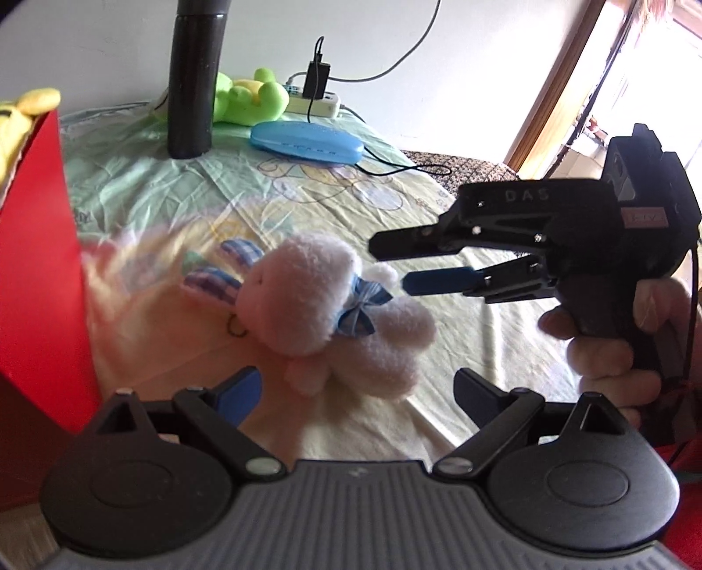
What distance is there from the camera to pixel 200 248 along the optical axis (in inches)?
9.59

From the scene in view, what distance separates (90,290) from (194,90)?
24.2cm

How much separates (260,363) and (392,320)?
0.09 m

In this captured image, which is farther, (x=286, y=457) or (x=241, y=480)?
(x=286, y=457)

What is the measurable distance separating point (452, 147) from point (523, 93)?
15.65 inches

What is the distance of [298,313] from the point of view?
159mm

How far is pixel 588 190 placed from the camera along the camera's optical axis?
0.12 meters

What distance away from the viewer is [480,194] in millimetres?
136

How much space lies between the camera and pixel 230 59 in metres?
0.46

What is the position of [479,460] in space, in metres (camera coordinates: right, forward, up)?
(0.026, 0.062, -0.037)

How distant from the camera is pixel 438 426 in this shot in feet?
0.66

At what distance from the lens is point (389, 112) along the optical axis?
0.77 m

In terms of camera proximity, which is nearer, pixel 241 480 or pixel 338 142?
pixel 241 480

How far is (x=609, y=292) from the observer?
13.1 centimetres

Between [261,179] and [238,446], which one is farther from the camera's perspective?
[261,179]

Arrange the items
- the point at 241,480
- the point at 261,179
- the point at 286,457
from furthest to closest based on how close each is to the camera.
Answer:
the point at 261,179 → the point at 286,457 → the point at 241,480

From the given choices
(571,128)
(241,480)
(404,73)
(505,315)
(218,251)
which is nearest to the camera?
(241,480)

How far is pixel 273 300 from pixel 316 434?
0.268 feet

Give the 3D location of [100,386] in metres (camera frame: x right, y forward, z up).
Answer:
(-0.156, 0.143, -0.057)

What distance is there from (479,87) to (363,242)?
89.0 cm

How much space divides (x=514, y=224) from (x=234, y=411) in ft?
0.47

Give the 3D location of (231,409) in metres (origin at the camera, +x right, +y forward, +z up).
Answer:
(-0.048, 0.108, -0.043)

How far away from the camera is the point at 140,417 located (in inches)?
2.77
